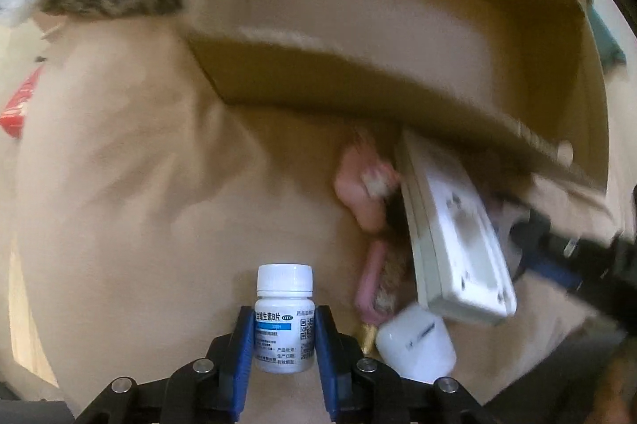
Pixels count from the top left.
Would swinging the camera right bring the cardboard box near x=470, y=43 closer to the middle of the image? yes
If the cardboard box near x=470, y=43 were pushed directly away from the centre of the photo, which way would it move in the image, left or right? right
